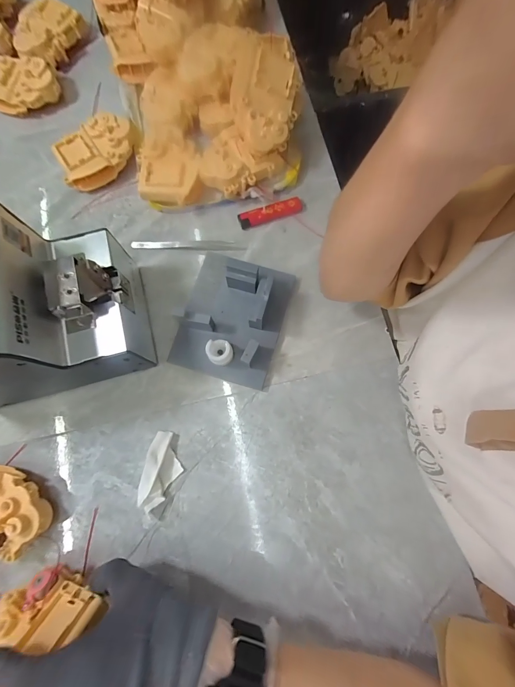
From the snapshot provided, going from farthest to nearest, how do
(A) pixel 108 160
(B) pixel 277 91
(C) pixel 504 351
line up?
1. (A) pixel 108 160
2. (B) pixel 277 91
3. (C) pixel 504 351

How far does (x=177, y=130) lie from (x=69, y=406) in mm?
353

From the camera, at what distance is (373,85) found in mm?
738

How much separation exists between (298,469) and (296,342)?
13.4 cm

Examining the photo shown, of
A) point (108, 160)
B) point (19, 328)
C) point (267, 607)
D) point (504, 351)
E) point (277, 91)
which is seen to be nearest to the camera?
point (504, 351)

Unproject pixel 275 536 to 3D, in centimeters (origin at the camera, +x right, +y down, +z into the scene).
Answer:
(1.7, 18.9, 30.4)

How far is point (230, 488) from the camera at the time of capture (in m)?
0.315

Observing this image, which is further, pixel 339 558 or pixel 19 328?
pixel 339 558

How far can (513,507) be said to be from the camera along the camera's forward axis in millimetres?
190

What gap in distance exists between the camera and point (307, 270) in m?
0.367

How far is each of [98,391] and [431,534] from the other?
368mm

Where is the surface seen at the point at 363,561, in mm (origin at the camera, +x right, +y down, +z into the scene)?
(102, 210, 298)

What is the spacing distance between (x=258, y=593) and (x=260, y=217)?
1.311 ft

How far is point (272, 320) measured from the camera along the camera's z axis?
1.142ft

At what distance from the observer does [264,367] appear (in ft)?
1.096

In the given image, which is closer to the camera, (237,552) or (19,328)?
(19,328)

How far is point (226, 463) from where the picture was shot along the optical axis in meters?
0.321

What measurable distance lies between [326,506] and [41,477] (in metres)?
0.294

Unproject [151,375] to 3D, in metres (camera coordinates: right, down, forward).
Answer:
(-0.117, 0.035, 0.342)

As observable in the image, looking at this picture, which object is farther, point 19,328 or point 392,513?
point 392,513

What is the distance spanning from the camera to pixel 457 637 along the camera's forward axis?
0.237m

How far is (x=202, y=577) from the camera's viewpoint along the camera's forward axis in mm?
296

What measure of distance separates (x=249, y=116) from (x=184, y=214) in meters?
0.129
